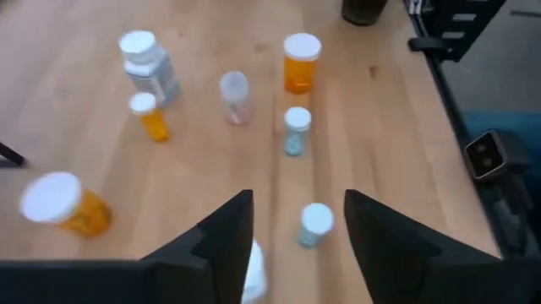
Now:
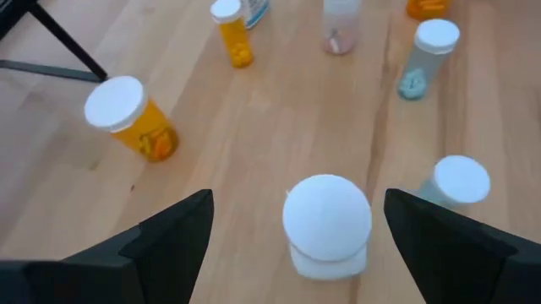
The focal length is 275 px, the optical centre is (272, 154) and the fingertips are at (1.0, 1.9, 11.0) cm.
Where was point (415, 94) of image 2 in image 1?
[296, 152]
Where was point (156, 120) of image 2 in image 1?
[91, 203]
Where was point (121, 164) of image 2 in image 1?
[55, 244]
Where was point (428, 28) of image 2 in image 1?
[292, 113]
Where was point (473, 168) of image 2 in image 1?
[324, 210]
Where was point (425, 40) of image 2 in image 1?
[291, 123]
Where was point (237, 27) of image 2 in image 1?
[154, 117]
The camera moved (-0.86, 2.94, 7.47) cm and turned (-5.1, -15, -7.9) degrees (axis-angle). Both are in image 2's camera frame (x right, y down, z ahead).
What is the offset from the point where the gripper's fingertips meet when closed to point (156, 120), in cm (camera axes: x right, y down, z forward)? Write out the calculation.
Same point in image 1: (91, 203)
Lens distortion: small
With the camera's turn undone = (91, 203) rotated by (5.1, 15, 7.9) degrees = (179, 156)
Disparity in y = 156 - 120 = 36 px
Pixels from centre = 156 - 154 = 2 px
Depth = (focal length * move down - pixels from centre * move ahead) / disparity = (275 * 2.94 - 2 * 7.47) / 36 = (808.5 - 14.94) / 36 = 793.56 / 36 = 22.0 cm
Right of the camera = (x - centre x) * depth / focal length = (156 - 272) * 22.0 / 275 = -9.3 cm
Down from the camera = (y - centre y) * depth / focal length = (120 - 154) * 22.0 / 275 = -2.7 cm
From the fingertips = (right, down, depth) - fingertips = (-9.3, -2.7, 22.0) - (1.0, 1.9, 11.0) = (-10.3, -4.6, 11.0) cm
Is that point where the fingertips would close? no
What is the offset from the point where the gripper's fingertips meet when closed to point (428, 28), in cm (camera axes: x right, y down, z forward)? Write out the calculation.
Same point in image 1: (292, 113)
Lens distortion: small
With the camera's turn undone = (292, 113) rotated by (5.1, 15, 7.9) degrees = (376, 93)
Disparity in y = 93 - 28 = 65 px
Pixels from centre = 93 - 154 = -61 px
Depth = (focal length * move down - pixels from centre * move ahead) / disparity = (275 * 2.94 - (-61) * 7.47) / 65 = (808.5 - (-455.67)) / 65 = 1264.17 / 65 = 19.4 cm
Right of the camera ≈ 11.2 cm
Down from the camera ≈ -9.1 cm
From the fingertips = (right, down, depth) - fingertips = (11.2, -9.1, 19.4) - (1.0, 1.9, 11.0) = (10.2, -11.0, 8.4) cm
Is that point where the fingertips would close? no
